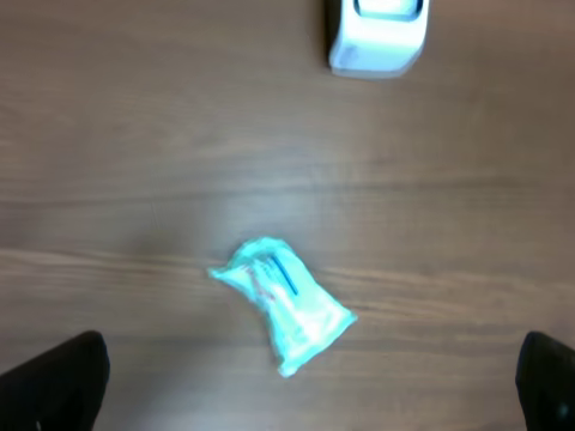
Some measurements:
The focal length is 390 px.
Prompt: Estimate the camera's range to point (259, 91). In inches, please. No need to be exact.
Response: about 16 in

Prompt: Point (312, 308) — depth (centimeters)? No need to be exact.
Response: about 35 cm

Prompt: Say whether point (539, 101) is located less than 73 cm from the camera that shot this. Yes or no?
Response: yes

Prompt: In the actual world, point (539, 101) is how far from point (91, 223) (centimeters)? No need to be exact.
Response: about 53 cm

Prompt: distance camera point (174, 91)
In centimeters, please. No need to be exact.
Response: about 38 cm

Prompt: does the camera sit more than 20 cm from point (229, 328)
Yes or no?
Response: yes

